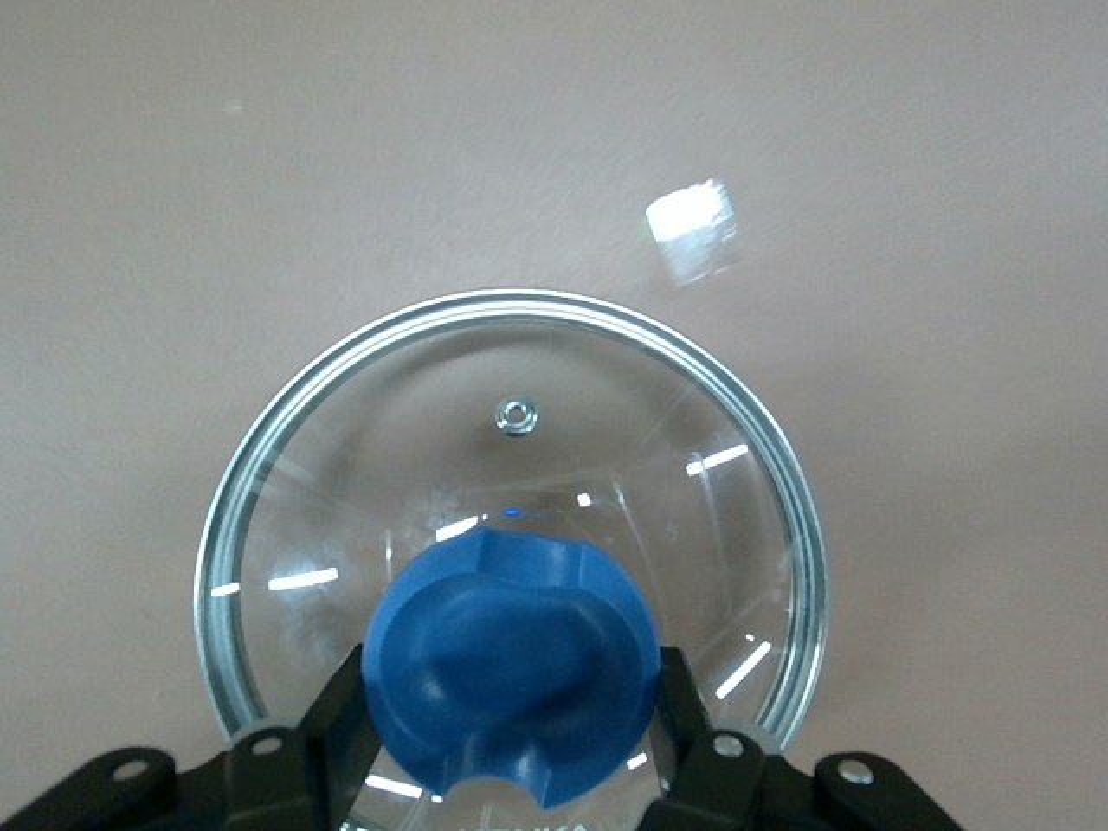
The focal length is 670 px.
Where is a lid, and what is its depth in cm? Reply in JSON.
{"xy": [547, 414], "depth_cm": 22.7}
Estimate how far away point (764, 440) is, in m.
0.20
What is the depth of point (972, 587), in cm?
24.8
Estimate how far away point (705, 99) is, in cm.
22.7
